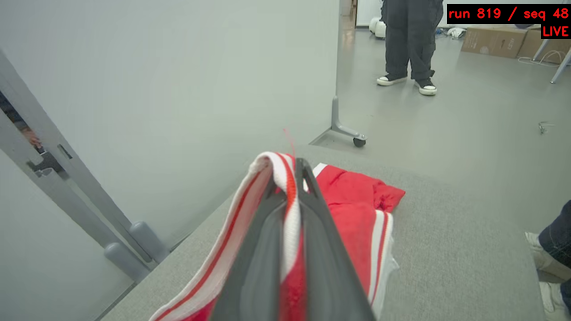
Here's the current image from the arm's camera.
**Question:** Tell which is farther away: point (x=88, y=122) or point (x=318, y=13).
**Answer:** point (x=318, y=13)

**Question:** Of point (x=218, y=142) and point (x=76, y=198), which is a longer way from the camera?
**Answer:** point (x=218, y=142)

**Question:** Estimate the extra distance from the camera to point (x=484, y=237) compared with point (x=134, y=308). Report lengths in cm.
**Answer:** 5.1 cm

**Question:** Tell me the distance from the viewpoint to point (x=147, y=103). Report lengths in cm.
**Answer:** 51.0 cm

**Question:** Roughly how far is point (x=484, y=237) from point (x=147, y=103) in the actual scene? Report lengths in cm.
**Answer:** 71.7 cm

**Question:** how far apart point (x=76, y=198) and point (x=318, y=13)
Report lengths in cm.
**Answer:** 96.7 cm

